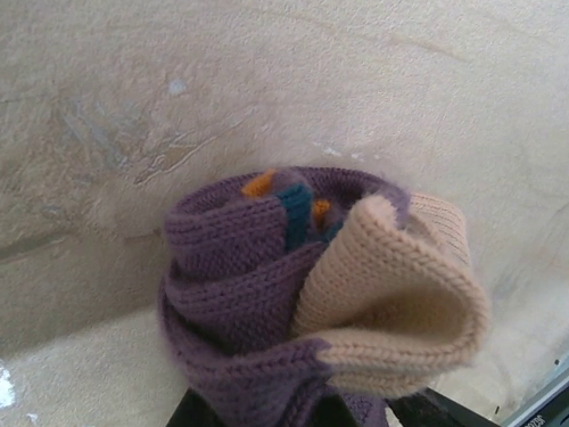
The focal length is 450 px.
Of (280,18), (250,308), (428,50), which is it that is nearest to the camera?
(250,308)

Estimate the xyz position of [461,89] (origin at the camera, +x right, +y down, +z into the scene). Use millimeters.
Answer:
(56, -40, 146)

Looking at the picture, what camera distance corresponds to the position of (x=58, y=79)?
0.076 m

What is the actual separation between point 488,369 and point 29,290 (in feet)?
0.791

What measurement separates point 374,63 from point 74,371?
4.23 inches

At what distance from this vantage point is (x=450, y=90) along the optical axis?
5.63 inches

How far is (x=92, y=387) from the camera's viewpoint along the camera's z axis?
0.102 metres

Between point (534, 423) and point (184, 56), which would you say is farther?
point (534, 423)

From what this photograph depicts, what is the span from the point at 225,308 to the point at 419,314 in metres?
0.031

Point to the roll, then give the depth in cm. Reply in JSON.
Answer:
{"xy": [267, 298], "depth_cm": 7.6}

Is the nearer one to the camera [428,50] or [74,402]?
[74,402]

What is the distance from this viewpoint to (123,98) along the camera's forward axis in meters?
0.084

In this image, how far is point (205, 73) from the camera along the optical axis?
92 millimetres

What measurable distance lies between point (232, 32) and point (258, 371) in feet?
0.222

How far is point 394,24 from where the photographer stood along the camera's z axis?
0.119 m

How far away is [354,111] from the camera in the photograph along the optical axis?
0.122 m

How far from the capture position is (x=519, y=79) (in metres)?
0.164

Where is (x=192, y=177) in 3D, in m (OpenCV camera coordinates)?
(-0.021, -0.008, 0.099)
